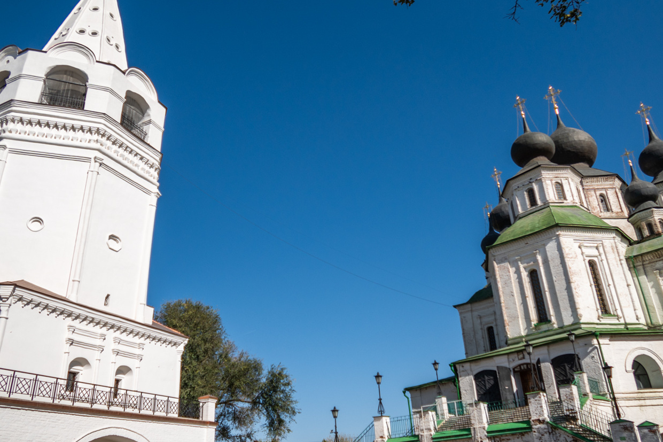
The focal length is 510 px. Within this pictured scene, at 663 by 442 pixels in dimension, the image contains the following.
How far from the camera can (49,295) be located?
16.4 m

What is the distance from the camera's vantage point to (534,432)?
16.3 metres

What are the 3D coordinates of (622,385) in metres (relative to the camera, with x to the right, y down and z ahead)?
(12.04, 6.78, 20.75)

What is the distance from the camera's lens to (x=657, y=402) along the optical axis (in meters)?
20.8

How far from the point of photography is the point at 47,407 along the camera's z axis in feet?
47.6

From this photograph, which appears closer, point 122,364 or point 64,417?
point 64,417

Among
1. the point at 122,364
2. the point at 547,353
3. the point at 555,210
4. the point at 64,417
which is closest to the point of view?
the point at 64,417

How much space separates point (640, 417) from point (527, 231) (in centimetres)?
1003

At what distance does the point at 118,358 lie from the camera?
1851cm

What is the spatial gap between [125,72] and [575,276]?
23649 millimetres

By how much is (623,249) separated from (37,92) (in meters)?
29.4

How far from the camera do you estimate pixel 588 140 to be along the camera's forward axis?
33.4 m

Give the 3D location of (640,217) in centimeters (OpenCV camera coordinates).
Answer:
(1864, -20, 3007)

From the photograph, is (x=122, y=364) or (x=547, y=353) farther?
(x=547, y=353)

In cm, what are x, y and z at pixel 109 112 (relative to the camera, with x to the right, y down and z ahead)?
(-943, -463, 2168)

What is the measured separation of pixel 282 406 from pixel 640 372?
67.8 ft

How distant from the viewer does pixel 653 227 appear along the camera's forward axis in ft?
96.6

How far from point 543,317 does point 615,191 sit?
1254 cm

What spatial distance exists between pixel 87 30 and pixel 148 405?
17.4 meters

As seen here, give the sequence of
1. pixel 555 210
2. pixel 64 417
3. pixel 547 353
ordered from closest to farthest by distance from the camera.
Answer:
pixel 64 417 → pixel 547 353 → pixel 555 210

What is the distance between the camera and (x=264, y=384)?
109 feet

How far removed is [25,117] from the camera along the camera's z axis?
20.0 metres

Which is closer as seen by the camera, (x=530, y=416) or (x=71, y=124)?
(x=530, y=416)
